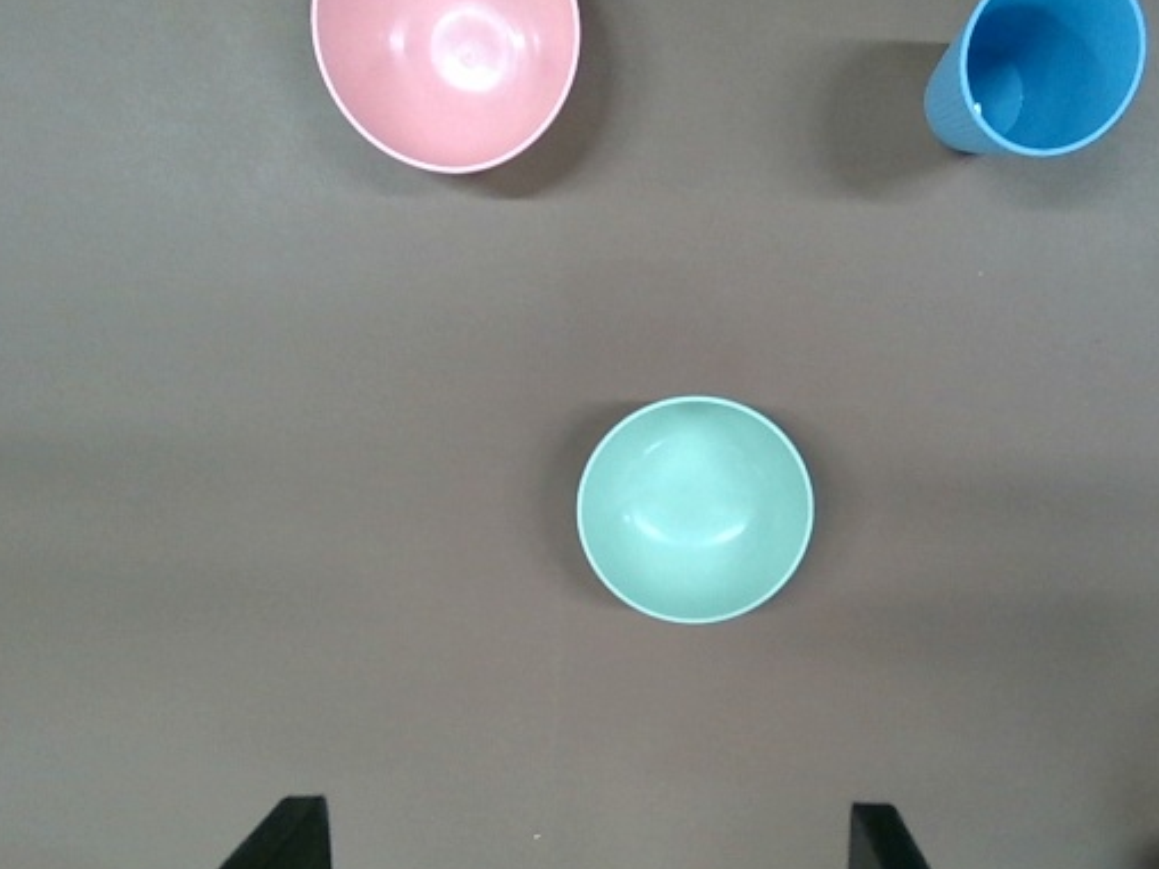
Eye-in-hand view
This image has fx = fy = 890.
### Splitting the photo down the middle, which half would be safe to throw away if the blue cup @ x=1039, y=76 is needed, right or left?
left

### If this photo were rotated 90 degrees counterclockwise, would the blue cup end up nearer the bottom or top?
top

